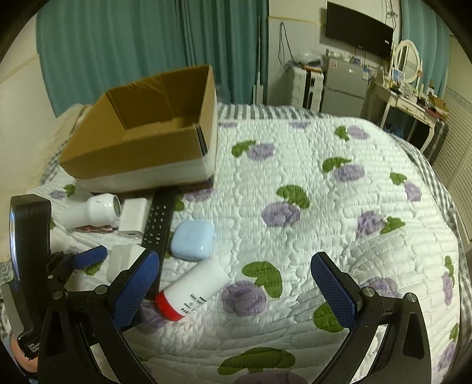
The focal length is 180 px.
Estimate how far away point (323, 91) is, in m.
1.201
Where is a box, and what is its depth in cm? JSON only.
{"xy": [156, 151], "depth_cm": 16.8}
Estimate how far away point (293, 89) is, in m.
1.247
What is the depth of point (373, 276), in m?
0.114
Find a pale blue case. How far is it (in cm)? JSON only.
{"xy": [192, 239], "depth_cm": 19.2}
